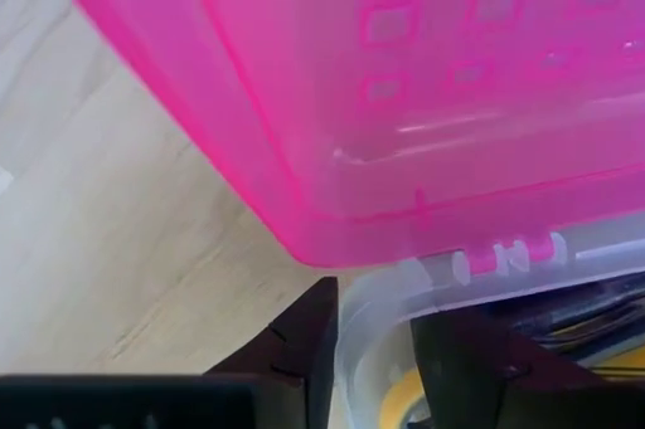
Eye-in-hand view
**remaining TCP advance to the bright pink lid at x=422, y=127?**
About 0.020 m, forward only.

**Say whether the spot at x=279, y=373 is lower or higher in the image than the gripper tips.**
In the image, the spot at x=279, y=373 appears lower than the gripper tips.

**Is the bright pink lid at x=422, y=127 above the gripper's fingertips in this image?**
Yes.

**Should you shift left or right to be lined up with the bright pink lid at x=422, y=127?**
Right.

